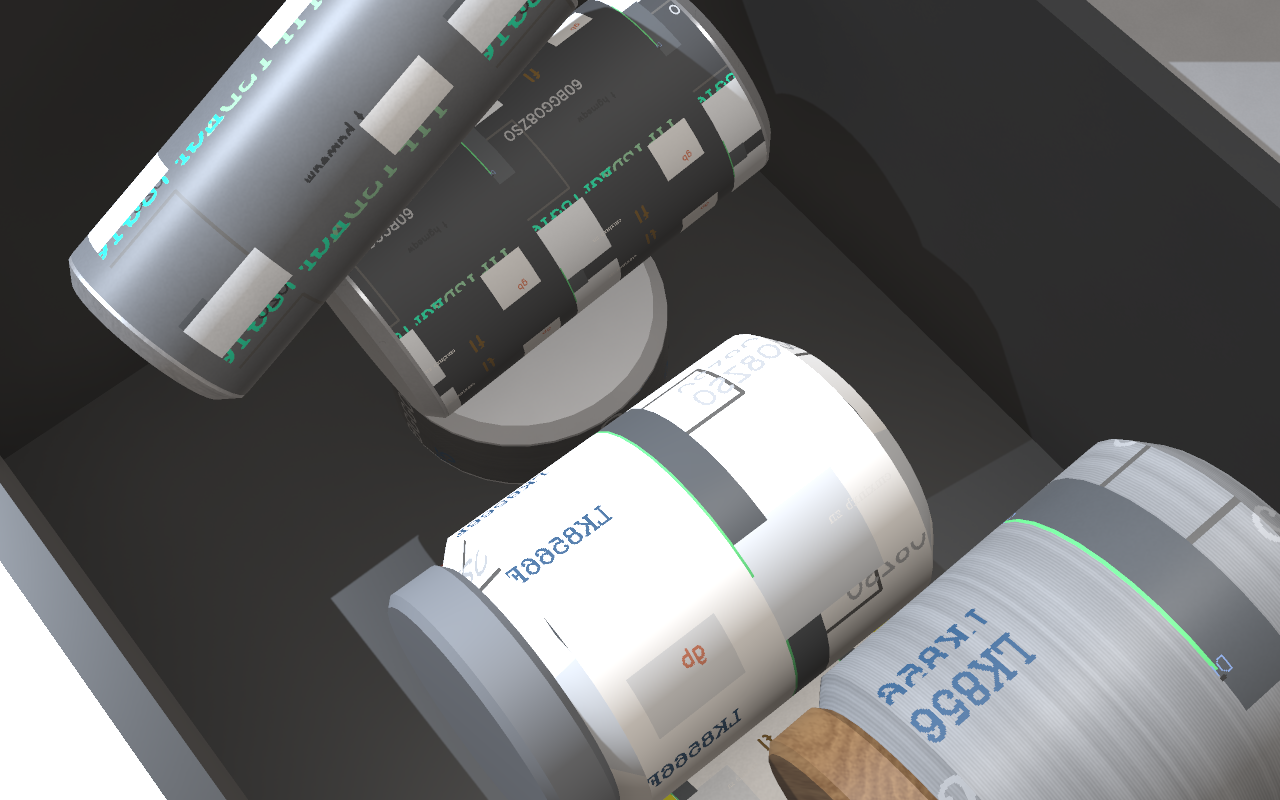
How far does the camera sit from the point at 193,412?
0.562m

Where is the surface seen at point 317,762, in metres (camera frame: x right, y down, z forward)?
(-0.089, 0.101, 0.511)

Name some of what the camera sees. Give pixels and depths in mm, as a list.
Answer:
- can (556, 196): 474 mm

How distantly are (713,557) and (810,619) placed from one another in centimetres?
2.8

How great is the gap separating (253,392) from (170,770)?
238 mm

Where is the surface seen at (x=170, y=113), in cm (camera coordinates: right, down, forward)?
(-12.6, -7.7, 49.3)

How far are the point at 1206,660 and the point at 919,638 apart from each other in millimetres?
57

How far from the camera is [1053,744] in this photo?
14.01 inches

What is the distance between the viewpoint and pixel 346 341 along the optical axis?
0.572m

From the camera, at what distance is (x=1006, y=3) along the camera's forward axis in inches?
16.81

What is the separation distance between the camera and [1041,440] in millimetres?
547

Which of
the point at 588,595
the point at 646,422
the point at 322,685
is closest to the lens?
the point at 588,595

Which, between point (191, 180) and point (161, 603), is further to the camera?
point (161, 603)

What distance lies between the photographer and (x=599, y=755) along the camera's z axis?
0.385 m

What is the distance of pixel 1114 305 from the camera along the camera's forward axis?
0.468 meters

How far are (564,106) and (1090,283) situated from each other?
0.143m

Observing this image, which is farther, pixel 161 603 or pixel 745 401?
pixel 161 603

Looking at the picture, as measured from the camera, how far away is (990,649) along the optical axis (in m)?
0.369
